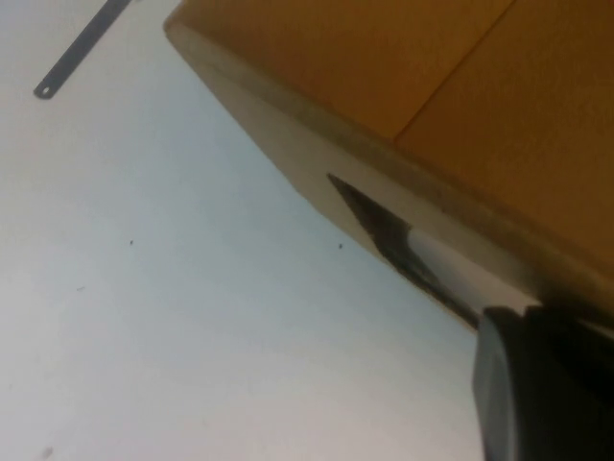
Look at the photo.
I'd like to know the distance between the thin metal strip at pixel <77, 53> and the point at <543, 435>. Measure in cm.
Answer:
Approximately 60 cm
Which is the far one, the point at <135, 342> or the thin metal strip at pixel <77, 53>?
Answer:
The thin metal strip at pixel <77, 53>
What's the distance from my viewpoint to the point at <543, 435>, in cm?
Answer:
Approximately 7 cm
